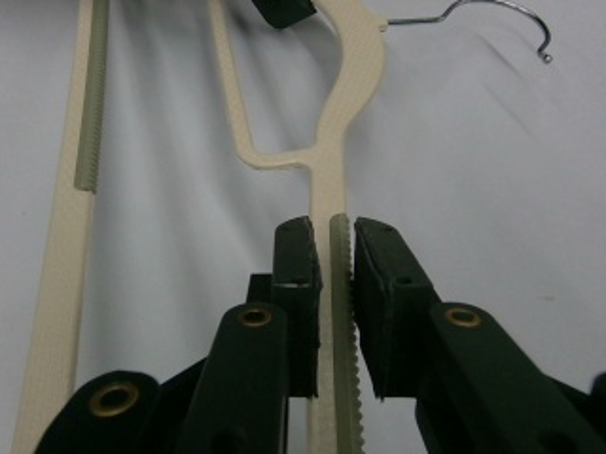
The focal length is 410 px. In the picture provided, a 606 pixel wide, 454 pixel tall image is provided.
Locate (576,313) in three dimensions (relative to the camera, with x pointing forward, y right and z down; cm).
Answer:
(16.1, 10.7, 3.4)

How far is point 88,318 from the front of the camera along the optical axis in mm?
147

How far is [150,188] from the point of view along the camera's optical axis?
0.560ft

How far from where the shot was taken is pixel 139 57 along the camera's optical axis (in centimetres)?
20.0

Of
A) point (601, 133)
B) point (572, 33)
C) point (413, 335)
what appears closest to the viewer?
point (413, 335)

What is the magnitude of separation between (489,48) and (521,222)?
0.103 m

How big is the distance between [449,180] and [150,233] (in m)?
0.129

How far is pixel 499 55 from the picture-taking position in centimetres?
21.7

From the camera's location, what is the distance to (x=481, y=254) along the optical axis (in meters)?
0.169

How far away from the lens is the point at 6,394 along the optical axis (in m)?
0.135

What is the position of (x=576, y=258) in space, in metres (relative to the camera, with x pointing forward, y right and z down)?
(0.171, 0.113, 0.013)

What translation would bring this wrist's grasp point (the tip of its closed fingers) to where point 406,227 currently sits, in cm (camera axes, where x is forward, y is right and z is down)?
(5.9, 3.6, -0.6)

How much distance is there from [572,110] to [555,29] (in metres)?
0.058

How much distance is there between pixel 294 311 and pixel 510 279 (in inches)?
4.91

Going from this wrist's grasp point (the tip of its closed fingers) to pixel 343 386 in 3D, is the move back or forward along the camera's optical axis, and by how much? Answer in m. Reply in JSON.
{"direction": "back", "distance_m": 0.029}

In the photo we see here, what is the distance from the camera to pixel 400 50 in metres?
0.214

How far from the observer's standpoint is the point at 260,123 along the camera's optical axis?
0.188 m

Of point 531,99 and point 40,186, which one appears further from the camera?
point 531,99

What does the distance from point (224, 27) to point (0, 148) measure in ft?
0.378

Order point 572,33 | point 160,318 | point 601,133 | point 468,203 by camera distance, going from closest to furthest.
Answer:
1. point 160,318
2. point 468,203
3. point 601,133
4. point 572,33

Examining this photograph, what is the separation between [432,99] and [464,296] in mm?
98

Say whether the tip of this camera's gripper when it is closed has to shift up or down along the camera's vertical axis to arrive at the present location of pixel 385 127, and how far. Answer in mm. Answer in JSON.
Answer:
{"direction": "up", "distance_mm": 53}

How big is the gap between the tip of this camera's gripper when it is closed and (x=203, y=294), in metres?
0.064

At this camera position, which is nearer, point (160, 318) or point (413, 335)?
point (413, 335)

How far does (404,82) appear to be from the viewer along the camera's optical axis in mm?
205

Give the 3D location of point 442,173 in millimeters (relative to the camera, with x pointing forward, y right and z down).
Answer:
(184, 62, -24)
